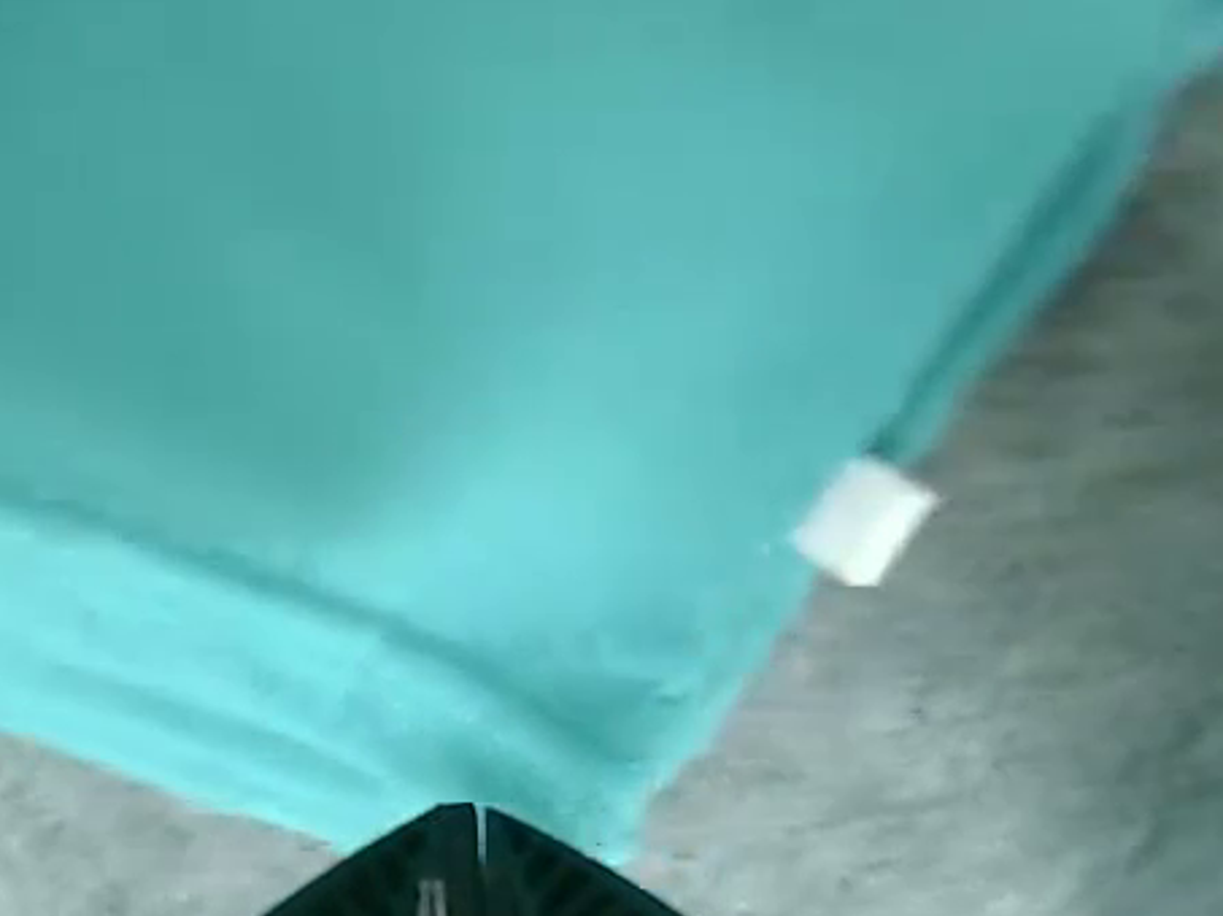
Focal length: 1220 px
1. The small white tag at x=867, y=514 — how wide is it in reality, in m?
0.014 m.
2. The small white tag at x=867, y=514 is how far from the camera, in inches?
6.5 in.
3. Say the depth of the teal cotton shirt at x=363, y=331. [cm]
14.9 cm.
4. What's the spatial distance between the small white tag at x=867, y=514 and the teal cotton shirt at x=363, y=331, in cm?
7.1 cm.
